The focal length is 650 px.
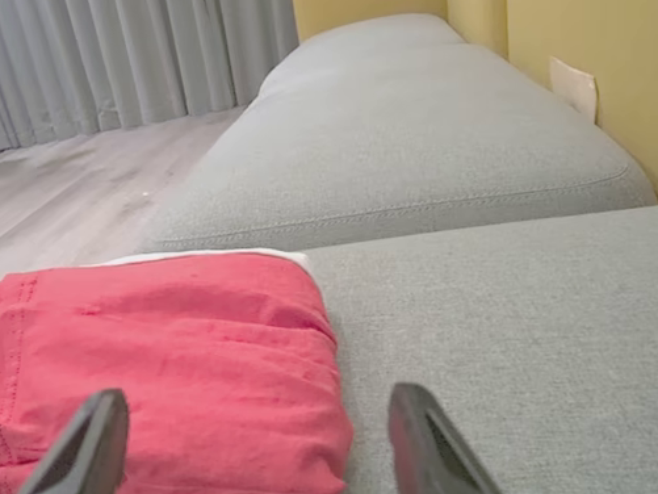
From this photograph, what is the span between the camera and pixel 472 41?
1960 millimetres

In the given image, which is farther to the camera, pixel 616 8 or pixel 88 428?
pixel 616 8

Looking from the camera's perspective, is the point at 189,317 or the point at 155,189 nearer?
the point at 189,317

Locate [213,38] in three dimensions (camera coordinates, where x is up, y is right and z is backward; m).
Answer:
(1.172, -0.668, -3.856)

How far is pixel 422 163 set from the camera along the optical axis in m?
0.735

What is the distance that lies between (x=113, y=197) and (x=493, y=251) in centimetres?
218.6

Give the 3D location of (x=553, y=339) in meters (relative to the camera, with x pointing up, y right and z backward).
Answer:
(-0.044, 0.103, -0.311)

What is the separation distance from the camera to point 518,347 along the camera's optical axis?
1.008 ft

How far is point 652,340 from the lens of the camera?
0.302 metres

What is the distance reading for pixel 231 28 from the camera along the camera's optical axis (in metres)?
3.849

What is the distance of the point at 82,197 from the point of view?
2491mm

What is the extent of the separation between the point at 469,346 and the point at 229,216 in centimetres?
45.3

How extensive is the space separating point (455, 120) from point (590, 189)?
8.99 inches

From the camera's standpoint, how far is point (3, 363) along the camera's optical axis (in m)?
0.269

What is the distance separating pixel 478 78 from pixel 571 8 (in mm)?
157

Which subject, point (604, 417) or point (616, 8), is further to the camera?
point (616, 8)

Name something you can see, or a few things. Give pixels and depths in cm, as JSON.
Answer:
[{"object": "folded red garment", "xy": [158, 394], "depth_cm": 23.0}]

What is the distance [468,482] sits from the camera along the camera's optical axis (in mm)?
89
